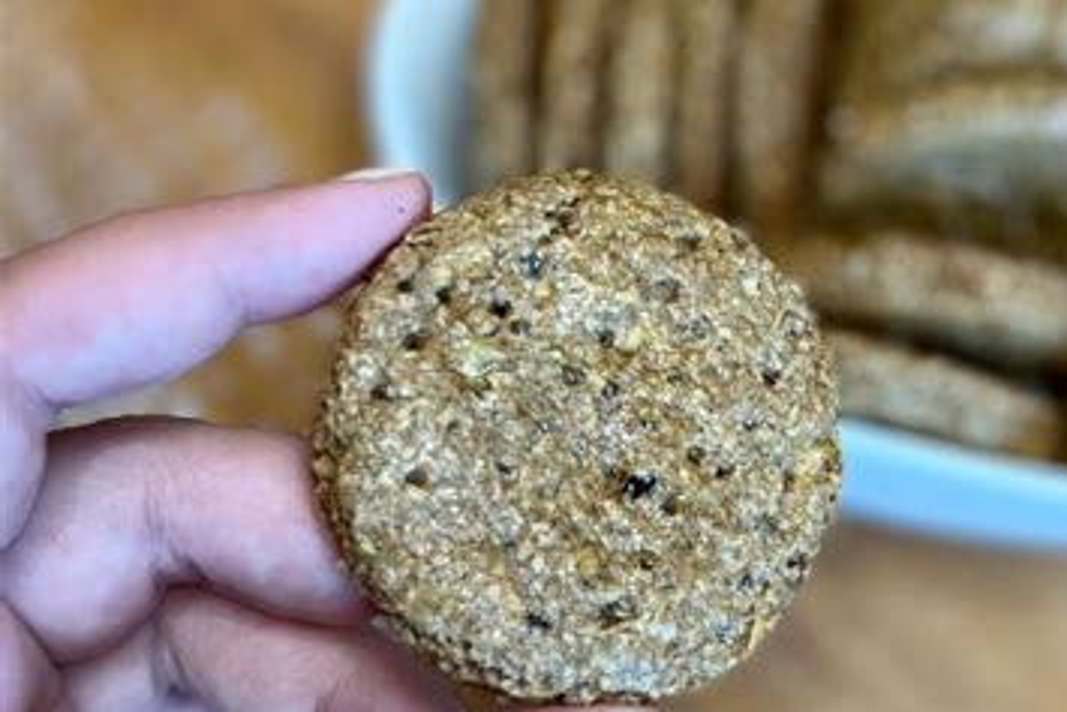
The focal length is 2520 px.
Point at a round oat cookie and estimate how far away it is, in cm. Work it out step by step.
Position in the image: (578, 443)
Opposite edges: (500, 190), (662, 695)
Span in the image = sqrt((662 - 500)^2 + (695 - 190)^2) = 530 px
True span ≈ 5.5 cm
Depth = focal length * true span / span in the image = 2520 * 5.5 / 530 = 26.2 cm
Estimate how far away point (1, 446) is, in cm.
27.0
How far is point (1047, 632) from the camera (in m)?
0.365
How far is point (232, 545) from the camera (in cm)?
28.6
